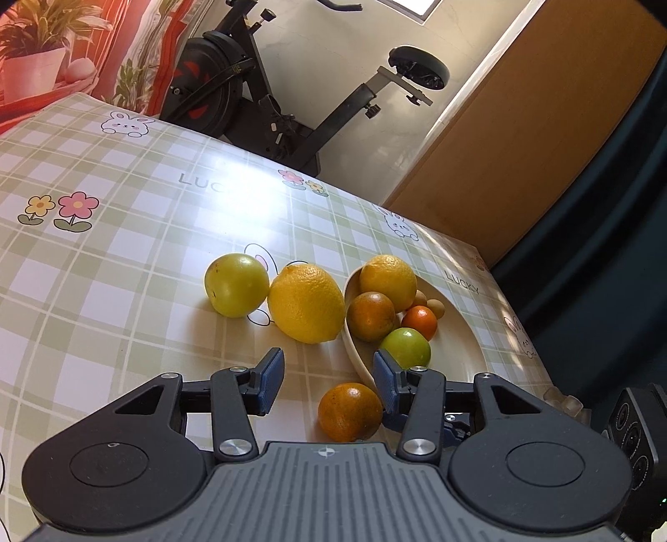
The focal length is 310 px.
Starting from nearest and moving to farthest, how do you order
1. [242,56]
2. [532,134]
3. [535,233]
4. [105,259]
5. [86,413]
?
[86,413], [105,259], [532,134], [535,233], [242,56]

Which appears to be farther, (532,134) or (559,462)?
(532,134)

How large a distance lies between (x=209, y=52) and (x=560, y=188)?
118.8cm

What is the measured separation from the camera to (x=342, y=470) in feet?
0.176

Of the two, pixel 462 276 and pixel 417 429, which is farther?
pixel 462 276

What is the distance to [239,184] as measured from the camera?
35.4cm

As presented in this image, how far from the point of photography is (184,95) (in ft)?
3.153

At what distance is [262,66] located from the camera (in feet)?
2.918

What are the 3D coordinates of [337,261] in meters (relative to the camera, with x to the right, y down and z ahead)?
(0.012, -0.022, 0.350)

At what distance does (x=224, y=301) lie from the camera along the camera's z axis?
0.205m

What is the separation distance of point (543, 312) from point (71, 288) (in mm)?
783

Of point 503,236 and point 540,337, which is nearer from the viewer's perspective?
point 540,337

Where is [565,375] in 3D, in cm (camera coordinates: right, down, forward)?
(47.4, 18.6, 46.4)

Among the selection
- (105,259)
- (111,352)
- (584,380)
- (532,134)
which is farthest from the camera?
(532,134)

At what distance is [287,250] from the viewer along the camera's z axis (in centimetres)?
31.8

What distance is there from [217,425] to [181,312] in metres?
0.160

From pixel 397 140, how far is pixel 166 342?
1.329 m

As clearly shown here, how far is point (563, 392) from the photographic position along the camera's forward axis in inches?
17.99

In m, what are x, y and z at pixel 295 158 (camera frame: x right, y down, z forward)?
(-0.108, -0.432, 1.036)

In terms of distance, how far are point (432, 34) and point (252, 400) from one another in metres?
1.338

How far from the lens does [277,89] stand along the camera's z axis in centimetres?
116.9

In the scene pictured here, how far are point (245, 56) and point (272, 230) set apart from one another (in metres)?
0.935

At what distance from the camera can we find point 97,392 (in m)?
0.138
